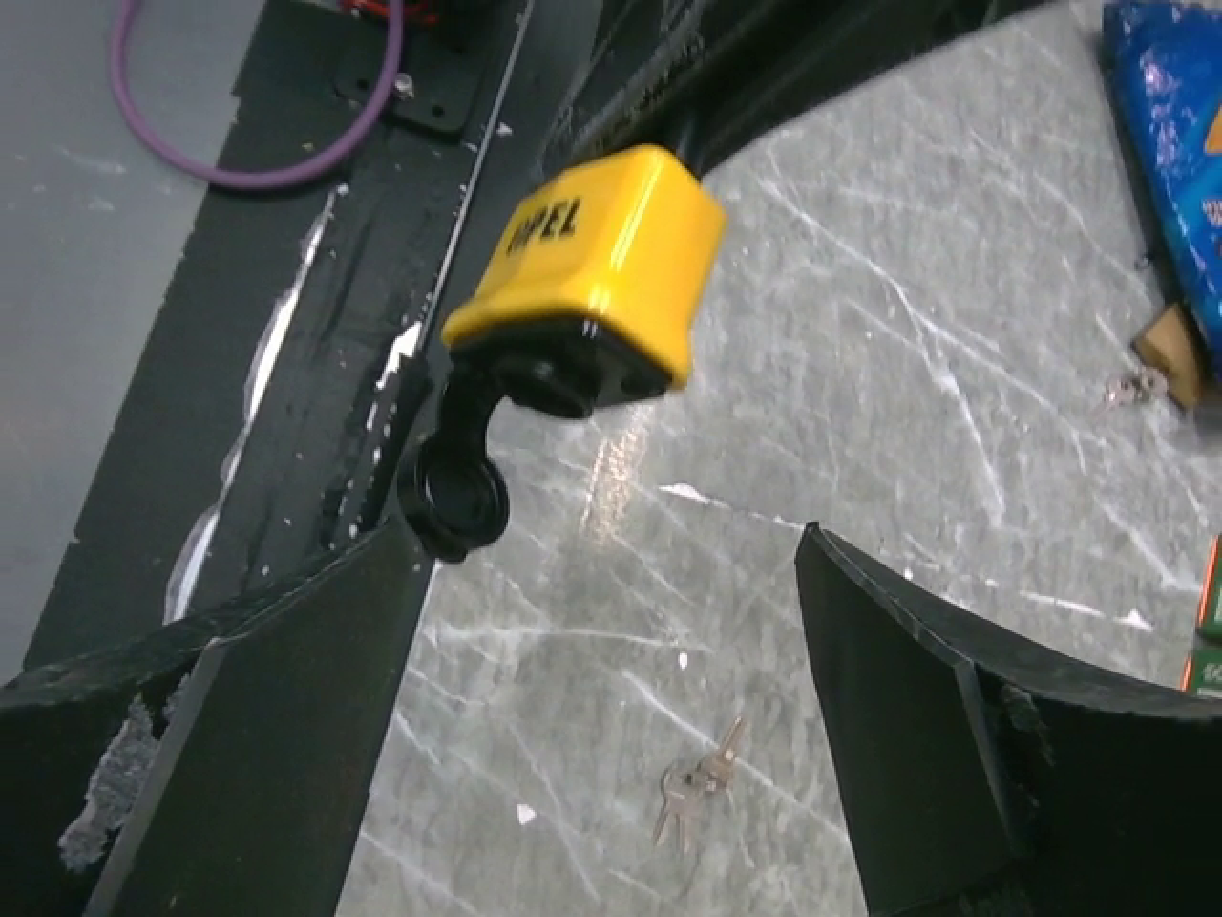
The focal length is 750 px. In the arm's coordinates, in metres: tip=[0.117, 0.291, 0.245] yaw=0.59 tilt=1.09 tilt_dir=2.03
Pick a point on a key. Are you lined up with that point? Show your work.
Key: at (680, 784)
Where the gripper would land, going straight down: (502, 583)
Offset right in the picture: about 0.092 m
Offset up in the picture: about -0.099 m
Picture right, in the arm's axes = (cos(yaw), sin(yaw)) = (cos(0.59), sin(0.59)) = (0.831, 0.556)
Picture up, in the arm's axes = (-sin(yaw), cos(yaw)) = (-0.556, 0.831)
Move = offset right * picture right + offset up * picture up = 0.092 * (0.831, 0.556) + (-0.099) * (-0.556, 0.831) = (0.131, -0.031) m
New position = tip + move = (0.117, 0.291) + (0.131, -0.031) = (0.248, 0.260) m
Length of the move = sqrt(0.131^2 + (-0.031)^2) = 0.135 m
Lined up (within 0.02 m)? 0.135 >= 0.02, so no
